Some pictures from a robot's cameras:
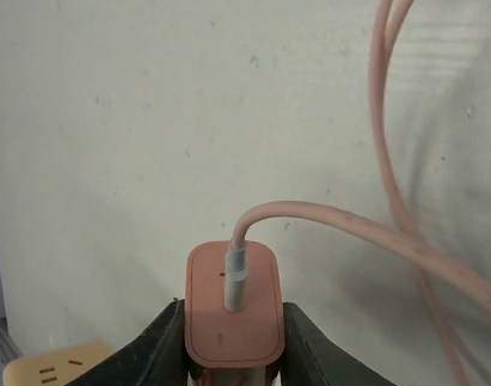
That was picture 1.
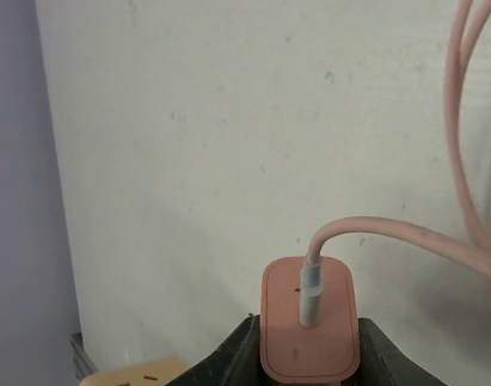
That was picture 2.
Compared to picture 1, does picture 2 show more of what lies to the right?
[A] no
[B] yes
A
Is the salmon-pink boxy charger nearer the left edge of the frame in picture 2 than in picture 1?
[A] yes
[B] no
B
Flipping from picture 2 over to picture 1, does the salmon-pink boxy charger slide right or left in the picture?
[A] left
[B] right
A
